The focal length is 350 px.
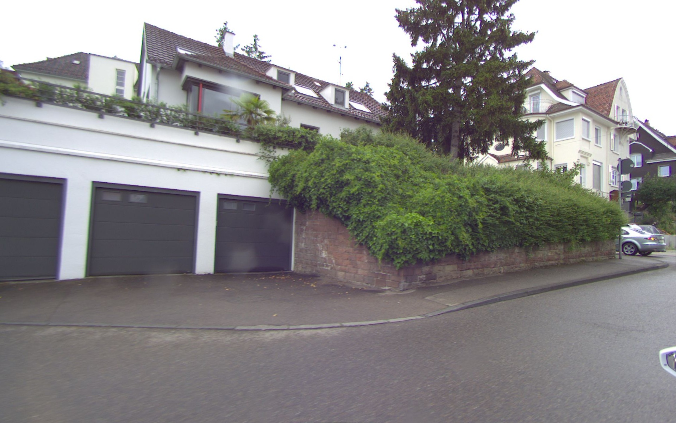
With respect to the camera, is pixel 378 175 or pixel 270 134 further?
pixel 270 134

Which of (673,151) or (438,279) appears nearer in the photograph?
(438,279)

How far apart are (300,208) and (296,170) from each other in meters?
1.96

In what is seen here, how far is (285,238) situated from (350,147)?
4.46 meters

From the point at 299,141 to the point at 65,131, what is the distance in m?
6.60

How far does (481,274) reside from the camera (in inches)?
340

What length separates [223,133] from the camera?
11113mm

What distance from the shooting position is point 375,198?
8291 millimetres

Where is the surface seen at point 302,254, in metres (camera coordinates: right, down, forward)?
(-1.23, 1.27, 11.29)

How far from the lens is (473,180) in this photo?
864 cm

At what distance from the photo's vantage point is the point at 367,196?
8368mm

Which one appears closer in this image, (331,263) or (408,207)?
(408,207)

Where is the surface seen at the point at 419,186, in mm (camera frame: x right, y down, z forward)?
(2049, -676, 8952)

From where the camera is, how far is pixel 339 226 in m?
9.44

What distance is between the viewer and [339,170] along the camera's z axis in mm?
8838

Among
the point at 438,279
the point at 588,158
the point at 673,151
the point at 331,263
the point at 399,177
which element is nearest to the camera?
the point at 438,279

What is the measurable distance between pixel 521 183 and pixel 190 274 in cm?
982

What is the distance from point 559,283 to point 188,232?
9.94m

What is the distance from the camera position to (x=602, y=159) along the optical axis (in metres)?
31.8

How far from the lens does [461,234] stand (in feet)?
26.3

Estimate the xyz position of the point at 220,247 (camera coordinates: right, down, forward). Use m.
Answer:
(-3.74, 1.00, 10.83)

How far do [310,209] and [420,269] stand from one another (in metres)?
4.40

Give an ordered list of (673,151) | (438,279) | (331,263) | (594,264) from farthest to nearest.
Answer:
(673,151), (594,264), (331,263), (438,279)
